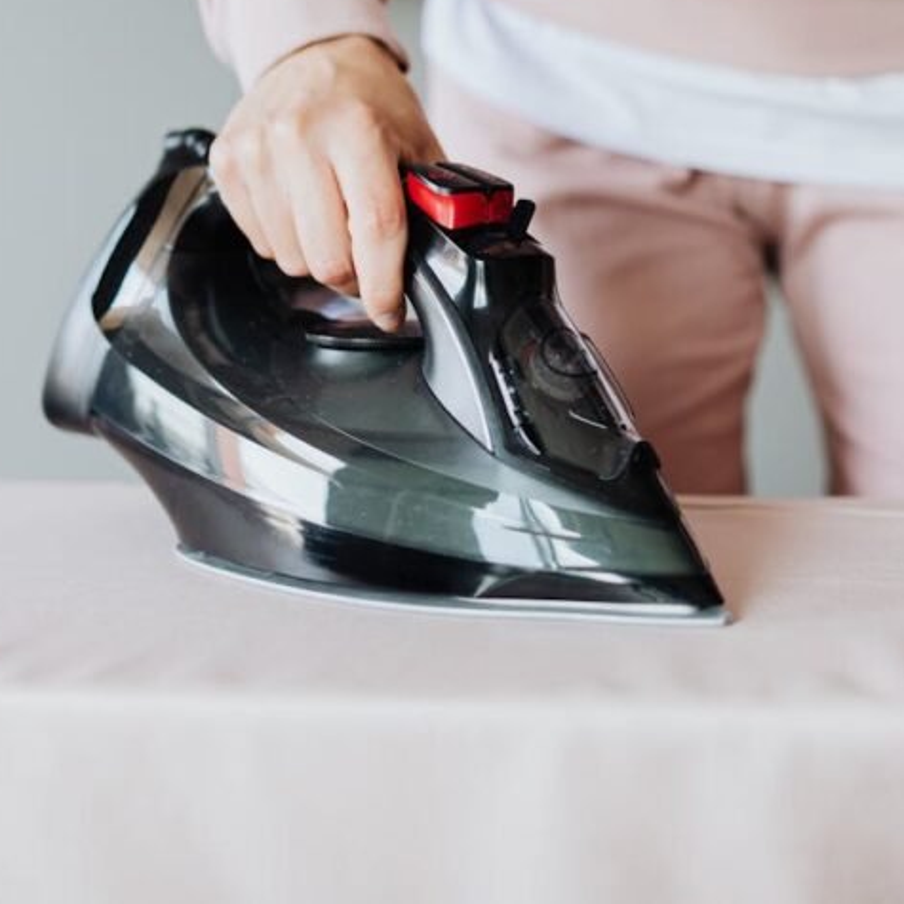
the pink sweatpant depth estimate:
1.40 m
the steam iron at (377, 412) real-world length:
0.27 m
